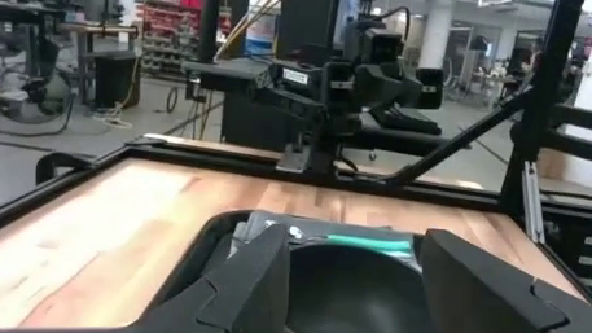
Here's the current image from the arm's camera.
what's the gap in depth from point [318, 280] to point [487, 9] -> ~432.2 cm.
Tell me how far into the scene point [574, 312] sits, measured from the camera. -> ~6.0 cm.
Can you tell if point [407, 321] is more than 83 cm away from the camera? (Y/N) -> N.
